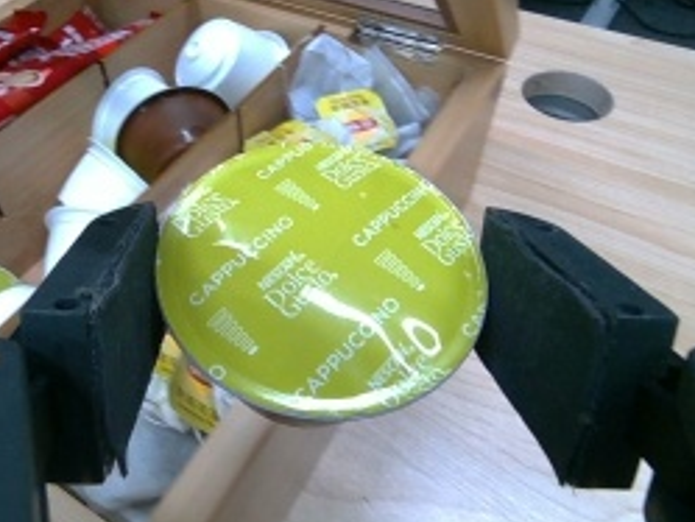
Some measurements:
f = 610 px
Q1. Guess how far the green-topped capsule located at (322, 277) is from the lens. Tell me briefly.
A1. The camera is 3.4in from the green-topped capsule located at (322, 277).

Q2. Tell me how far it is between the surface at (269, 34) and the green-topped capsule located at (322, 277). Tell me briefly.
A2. Roughly 8.3in.

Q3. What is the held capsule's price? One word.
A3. Unknown

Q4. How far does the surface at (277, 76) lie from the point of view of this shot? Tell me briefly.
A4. Around 9.5in.

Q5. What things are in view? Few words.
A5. Coffee capsules, tea bags, red packets, wooden box, table, gripper

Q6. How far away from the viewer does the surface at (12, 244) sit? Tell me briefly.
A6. I'd estimate 9.0in.

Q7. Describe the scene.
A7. A black two-jaw gripper holds a coffee capsule with a green printed lid. Behind it, a divided wooden box holds more capsules, tea bags and red packets. The box sits on a light wooden table with a round hole in it.

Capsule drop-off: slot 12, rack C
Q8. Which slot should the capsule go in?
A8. The capsule should go in slot 12.

